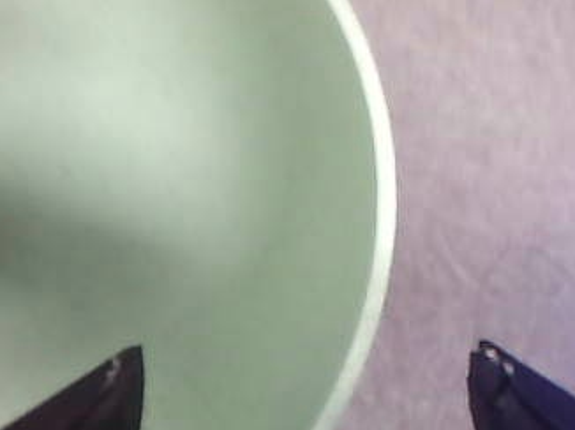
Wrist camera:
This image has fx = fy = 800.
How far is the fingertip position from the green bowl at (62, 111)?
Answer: 4.9 in.
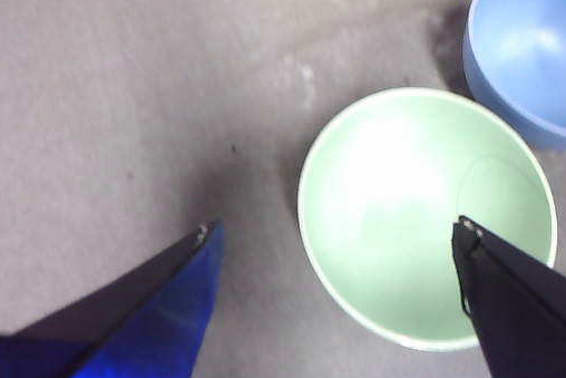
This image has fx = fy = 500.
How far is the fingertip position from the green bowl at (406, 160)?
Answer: 9.3 in.
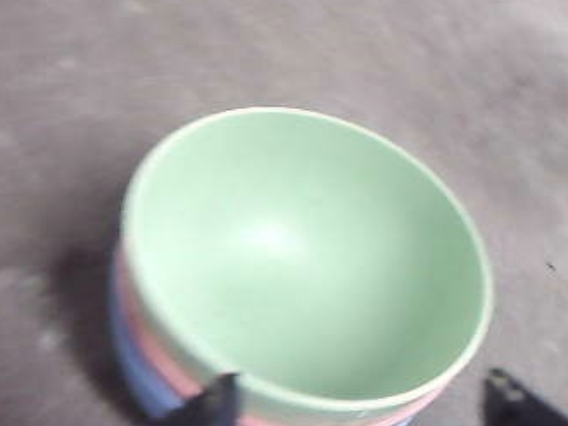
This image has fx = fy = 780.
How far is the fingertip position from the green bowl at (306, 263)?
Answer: 10.6 in.
